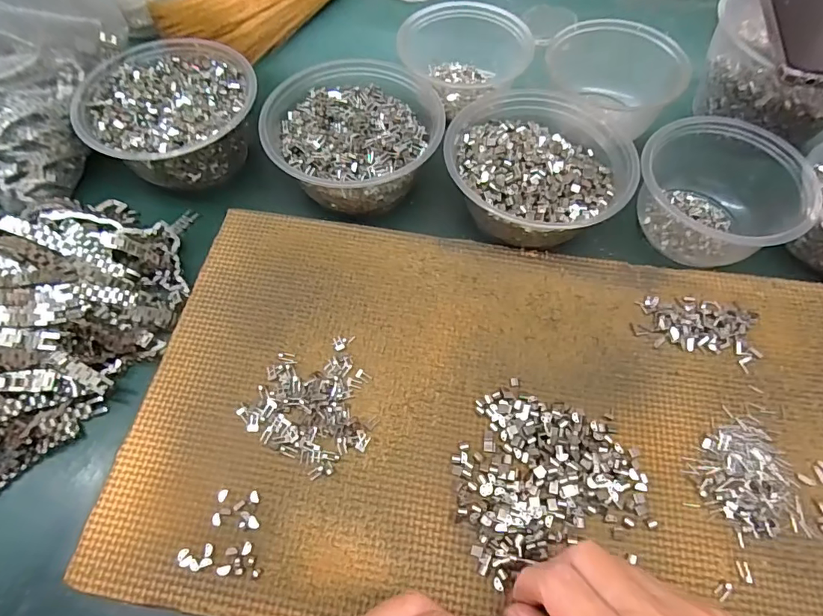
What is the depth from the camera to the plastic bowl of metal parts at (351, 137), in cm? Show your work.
Edge pixels: (257, 129), (445, 129)
Physical size across the line of sight ≈ 15.3 cm
Apparent size = 445 - 257 = 188 px
Focal length ≈ 480 px
Depth = focal length × physical size / apparent size = 480 × 15.3 / 188 = 39.1 cm
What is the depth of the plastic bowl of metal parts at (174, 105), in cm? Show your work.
Edge pixels: (69, 111), (251, 111)
Physical size across the line of sight ≈ 15.1 cm
Apparent size = 251 - 69 = 182 px
Depth = focal length × physical size / apparent size = 480 × 15.1 / 182 = 39.8 cm
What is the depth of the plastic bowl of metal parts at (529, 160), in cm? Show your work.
Edge pixels: (445, 166), (640, 166)
Physical size across the line of sight ≈ 15.1 cm
Apparent size = 640 - 445 = 195 px
Depth = focal length × physical size / apparent size = 480 × 15.1 / 195 = 37.2 cm
